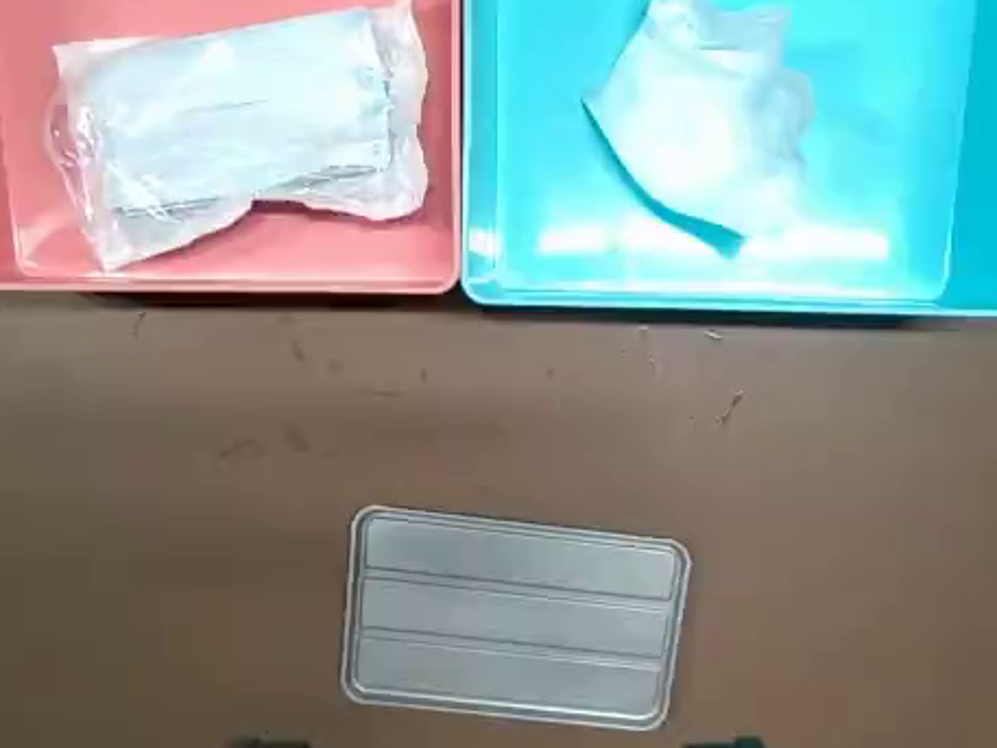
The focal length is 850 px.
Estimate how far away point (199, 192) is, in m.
0.514
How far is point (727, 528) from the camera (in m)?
0.592
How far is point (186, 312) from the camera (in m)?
0.569
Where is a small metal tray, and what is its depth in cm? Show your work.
Position in the image: (476, 616)
Opposite edges: (346, 602), (676, 635)
Span in the image = √((676 - 346)² + (635 - 602)²) = 332 px
Physical span ≈ 23.8 cm
Depth = focal length · physical span / span in the image = 850 · 23.8 / 332 = 60.9 cm
